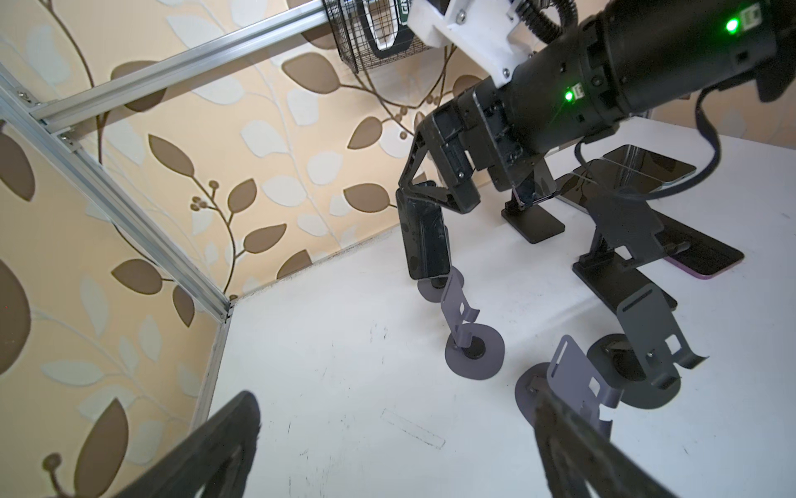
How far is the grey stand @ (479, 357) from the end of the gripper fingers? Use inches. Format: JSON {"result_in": 13.1}
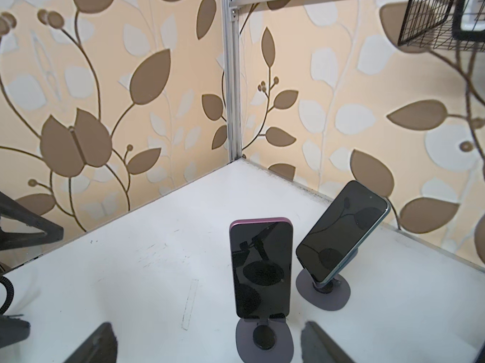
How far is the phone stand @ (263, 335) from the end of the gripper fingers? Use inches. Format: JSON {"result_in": 12.4}
